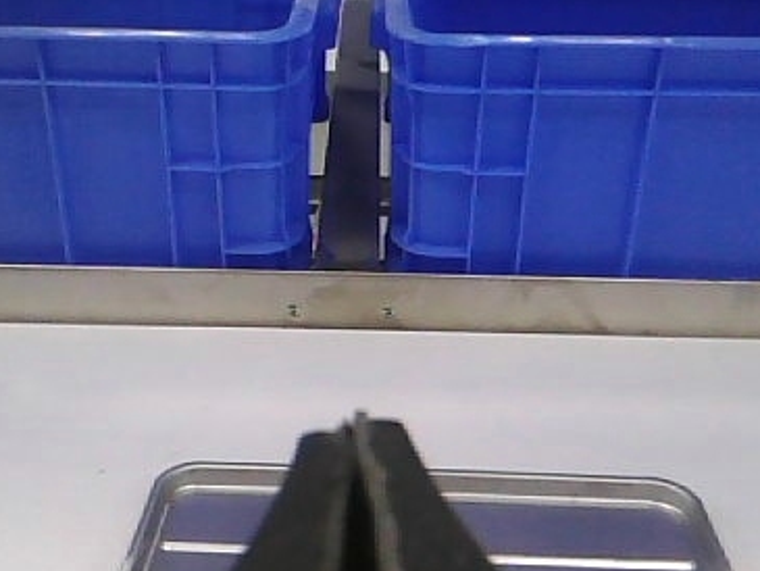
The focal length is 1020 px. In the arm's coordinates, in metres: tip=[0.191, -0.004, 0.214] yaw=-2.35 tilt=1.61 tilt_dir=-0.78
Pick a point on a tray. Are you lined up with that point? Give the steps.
Tray: pixel (654, 507)
Going straight down, the gripper lands: below the image
Gap right in the image: about 0.133 m
Gap up in the image: about 0.286 m
Image right, in the arm's axes = (cos(yaw), sin(yaw)) = (cos(-2.35), sin(-2.35)) = (-0.703, -0.711)
Image up, in the arm's axes = (-sin(yaw), cos(yaw)) = (0.711, -0.703)
Move = gap right * image right + gap up * image up = 0.133 * (-0.703, -0.711) + 0.286 * (0.711, -0.703) = (0.110, -0.296) m
New position = tip + move = (0.191, -0.004) + (0.110, -0.296) = (0.301, -0.300) m
Length of the move = sqrt(0.110^2 + (-0.296)^2) = 0.316 m
Lined up (within 0.02 m)? 0.316 >= 0.02, so no
